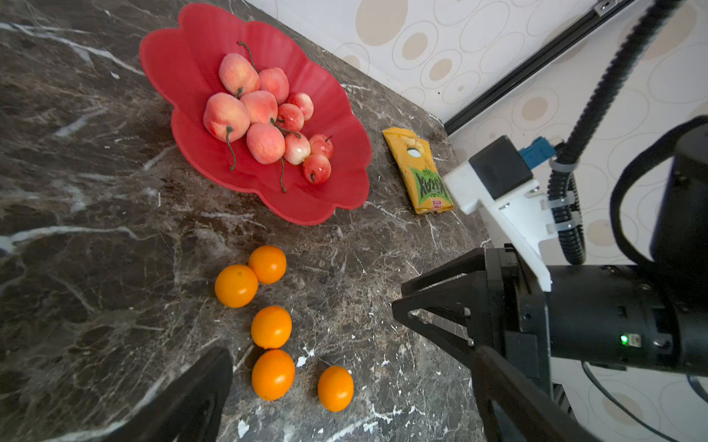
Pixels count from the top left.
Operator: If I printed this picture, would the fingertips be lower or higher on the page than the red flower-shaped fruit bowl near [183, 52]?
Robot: lower
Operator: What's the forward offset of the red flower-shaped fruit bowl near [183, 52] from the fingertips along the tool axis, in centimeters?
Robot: 21.3 centimeters
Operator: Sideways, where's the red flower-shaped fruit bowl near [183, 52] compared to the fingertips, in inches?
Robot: left: 6.2 inches
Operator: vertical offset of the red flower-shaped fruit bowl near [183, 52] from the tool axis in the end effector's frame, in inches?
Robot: up: 4.5 inches
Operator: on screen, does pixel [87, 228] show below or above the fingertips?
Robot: above
